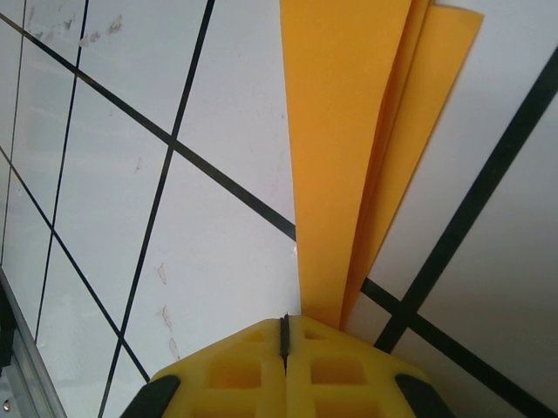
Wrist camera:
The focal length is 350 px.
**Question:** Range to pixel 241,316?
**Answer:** 11.2 centimetres.

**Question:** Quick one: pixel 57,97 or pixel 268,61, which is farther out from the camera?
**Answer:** Pixel 57,97.

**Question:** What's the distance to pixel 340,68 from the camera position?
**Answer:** 8.0 centimetres.

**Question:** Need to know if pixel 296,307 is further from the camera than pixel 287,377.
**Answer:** Yes.

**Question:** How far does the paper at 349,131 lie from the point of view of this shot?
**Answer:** 8.0 centimetres.

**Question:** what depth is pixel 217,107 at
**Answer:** 11.4 centimetres.

